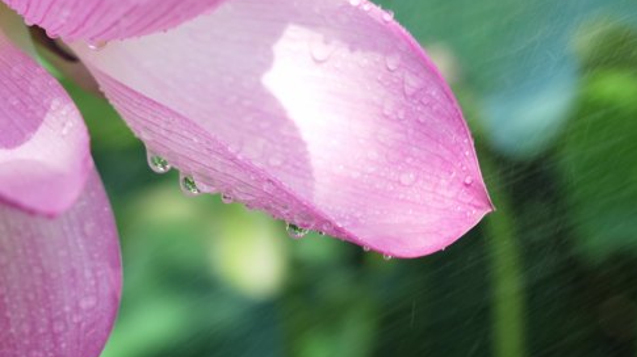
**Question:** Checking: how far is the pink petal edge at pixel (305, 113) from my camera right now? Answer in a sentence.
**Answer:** From the lens, the pink petal edge at pixel (305, 113) is about 37.7 cm away.

